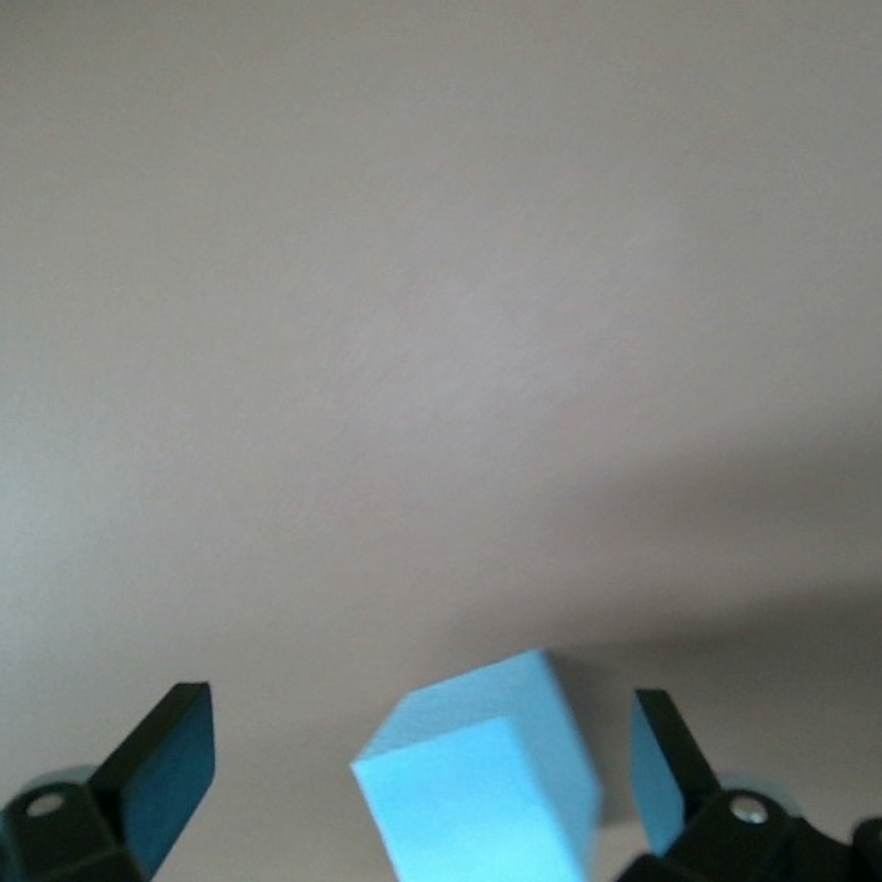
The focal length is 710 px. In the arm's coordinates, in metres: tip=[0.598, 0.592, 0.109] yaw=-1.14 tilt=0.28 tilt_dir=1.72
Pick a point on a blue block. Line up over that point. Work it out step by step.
Blue block: at (480, 780)
Where the gripper would land: (524, 587)
Gap right in the image ≈ 0.000 m
Gap up in the image ≈ -0.041 m
Image right, in the arm's axes = (cos(yaw), sin(yaw)) = (cos(-1.14), sin(-1.14)) = (0.418, -0.909)
Image up, in the arm's axes = (-sin(yaw), cos(yaw)) = (0.909, 0.418)
Move = gap right × image right + gap up × image up = 0.000 × (0.418, -0.909) + (-0.041) × (0.909, 0.418) = (-0.037, -0.017) m
Target = tip + move = (0.598, 0.592) + (-0.037, -0.017) = (0.561, 0.575) m
Distance to move = √((-0.037)² + (-0.017)²) = 0.041 m
Lined up to begin with (within 0.02 m)? 0.041 ≥ 0.02, so no
